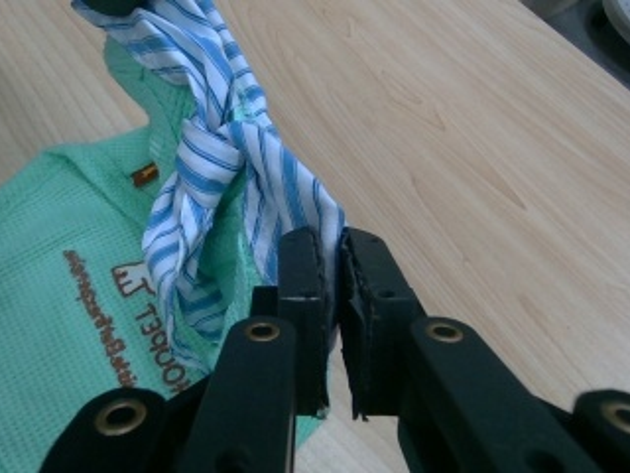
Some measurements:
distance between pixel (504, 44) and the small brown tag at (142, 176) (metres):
0.307
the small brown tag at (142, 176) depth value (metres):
0.206
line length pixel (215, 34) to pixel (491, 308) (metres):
0.193
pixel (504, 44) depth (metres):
0.353
